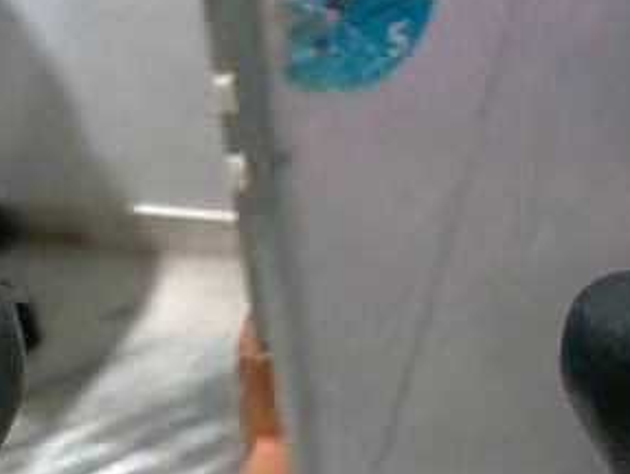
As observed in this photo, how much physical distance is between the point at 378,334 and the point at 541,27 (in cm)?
17.5

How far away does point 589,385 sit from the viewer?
9.8cm

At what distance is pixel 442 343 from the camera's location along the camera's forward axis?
20.30 inches

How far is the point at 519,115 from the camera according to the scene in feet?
1.542

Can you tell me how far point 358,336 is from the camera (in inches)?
18.51

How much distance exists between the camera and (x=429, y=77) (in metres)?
0.419

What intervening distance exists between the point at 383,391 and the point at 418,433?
0.058m

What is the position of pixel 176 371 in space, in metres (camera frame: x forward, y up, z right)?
(1.224, -0.188, -0.195)

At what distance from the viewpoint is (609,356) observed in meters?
0.094

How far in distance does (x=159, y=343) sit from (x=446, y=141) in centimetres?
90.2

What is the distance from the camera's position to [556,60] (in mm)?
470

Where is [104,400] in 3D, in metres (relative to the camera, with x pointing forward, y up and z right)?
(1.187, -0.222, -0.288)

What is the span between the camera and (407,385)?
514 millimetres

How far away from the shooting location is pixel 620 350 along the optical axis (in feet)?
0.302

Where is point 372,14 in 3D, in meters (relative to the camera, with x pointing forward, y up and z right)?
(0.382, 0.093, 0.023)
